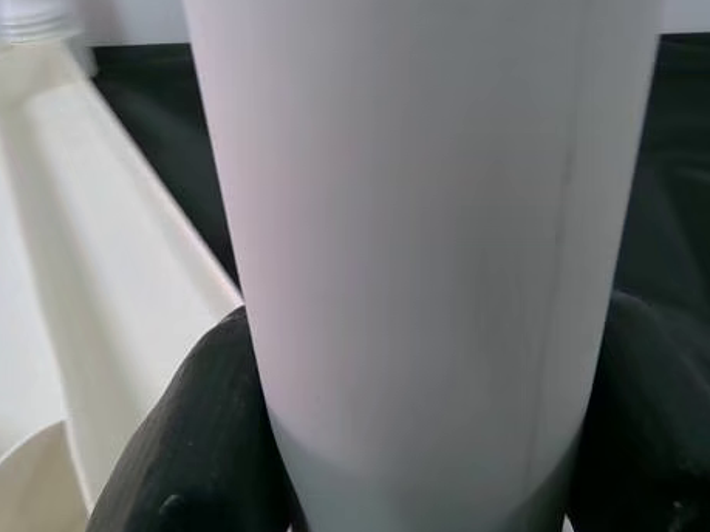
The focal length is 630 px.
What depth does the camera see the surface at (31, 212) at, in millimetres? I'd say 277 millimetres.
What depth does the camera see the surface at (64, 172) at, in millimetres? Estimated at 306 millimetres.
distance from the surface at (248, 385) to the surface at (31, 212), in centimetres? Estimated: 25 centimetres.
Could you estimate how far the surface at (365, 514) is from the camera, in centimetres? The surface at (365, 514) sits about 6 centimetres away.
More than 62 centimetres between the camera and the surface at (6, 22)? no
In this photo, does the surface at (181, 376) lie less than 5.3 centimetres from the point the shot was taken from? no
